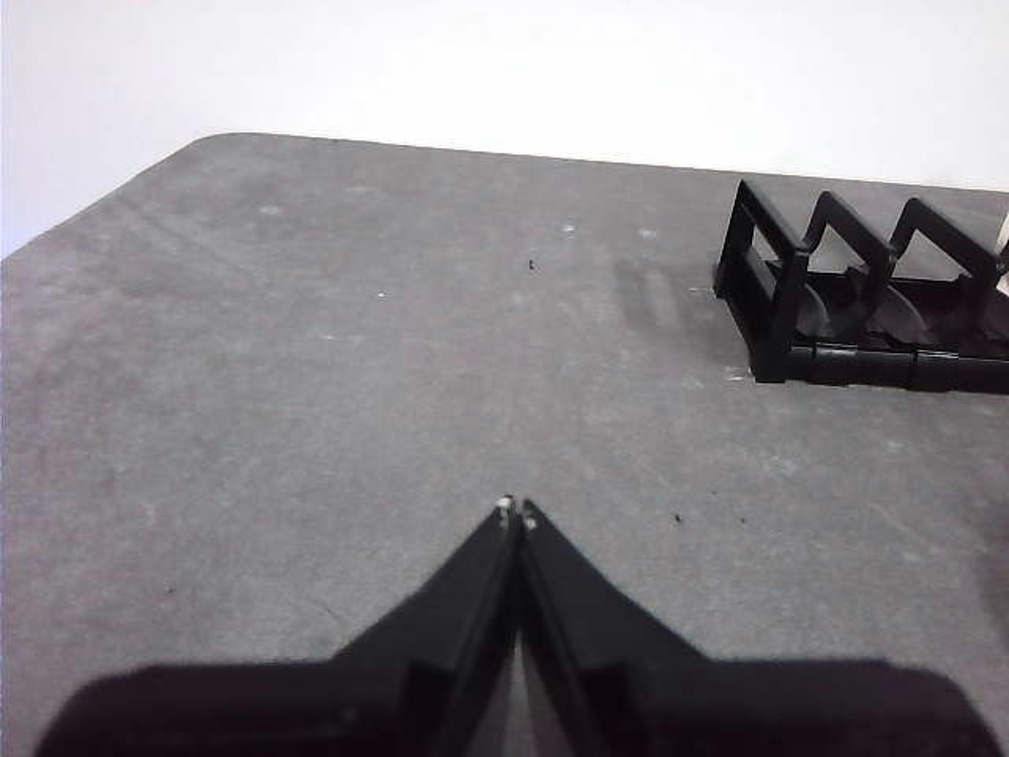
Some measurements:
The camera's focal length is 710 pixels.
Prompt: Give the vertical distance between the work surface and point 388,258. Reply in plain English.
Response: Point 388,258 is 0.0 cm above the work surface.

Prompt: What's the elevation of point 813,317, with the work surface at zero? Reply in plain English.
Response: Point 813,317 is 2.4 cm above the work surface.

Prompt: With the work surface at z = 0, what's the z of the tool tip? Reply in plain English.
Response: The tool tip's height over the work surface is 11.6 cm.

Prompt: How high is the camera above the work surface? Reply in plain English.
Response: The camera is 21.1 cm above the work surface.

